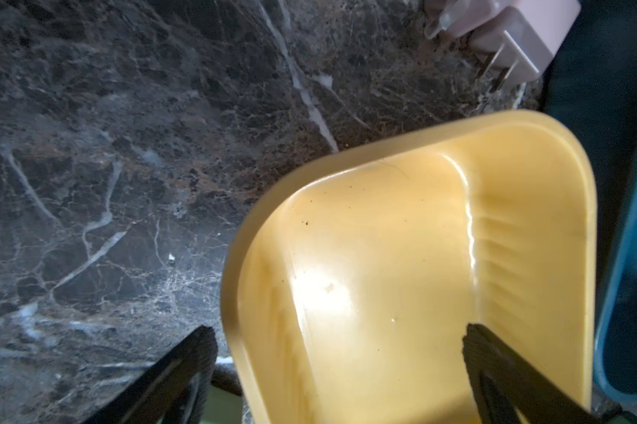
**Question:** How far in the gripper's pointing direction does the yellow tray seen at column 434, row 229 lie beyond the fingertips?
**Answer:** about 8.0 centimetres

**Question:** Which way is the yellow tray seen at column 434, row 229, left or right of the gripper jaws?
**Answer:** right

